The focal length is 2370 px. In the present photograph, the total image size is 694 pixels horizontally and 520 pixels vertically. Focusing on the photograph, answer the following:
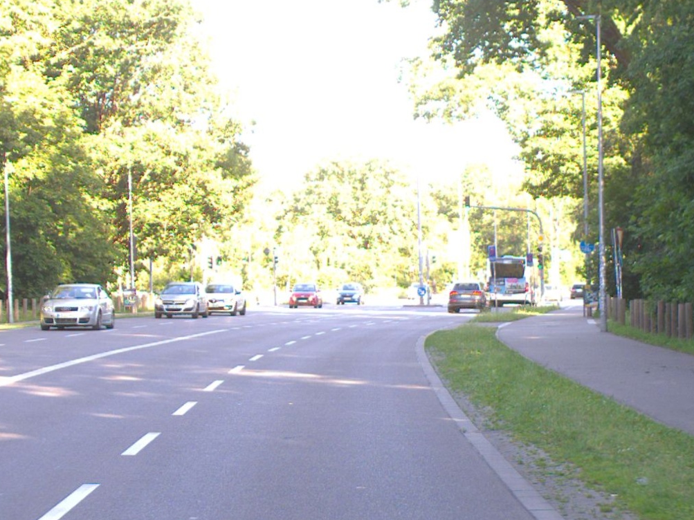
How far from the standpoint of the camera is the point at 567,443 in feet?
74.2

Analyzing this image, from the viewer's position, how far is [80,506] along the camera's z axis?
16268 mm

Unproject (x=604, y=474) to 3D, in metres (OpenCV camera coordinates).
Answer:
(2.08, 1.72, 19.16)

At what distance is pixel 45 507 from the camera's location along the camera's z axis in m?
16.3

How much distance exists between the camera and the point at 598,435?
924 inches

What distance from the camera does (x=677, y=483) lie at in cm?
1747

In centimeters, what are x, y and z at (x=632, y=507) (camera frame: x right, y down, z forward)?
(198, 171, 1651)

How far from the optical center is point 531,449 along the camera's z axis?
2235cm

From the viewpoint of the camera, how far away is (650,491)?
17.0 meters

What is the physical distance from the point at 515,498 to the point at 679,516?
222 cm

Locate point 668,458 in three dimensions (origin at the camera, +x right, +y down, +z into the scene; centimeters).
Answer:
(270, 165, 1993)

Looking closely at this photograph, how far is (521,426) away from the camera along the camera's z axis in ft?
84.9

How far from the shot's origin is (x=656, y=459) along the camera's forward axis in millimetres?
20104
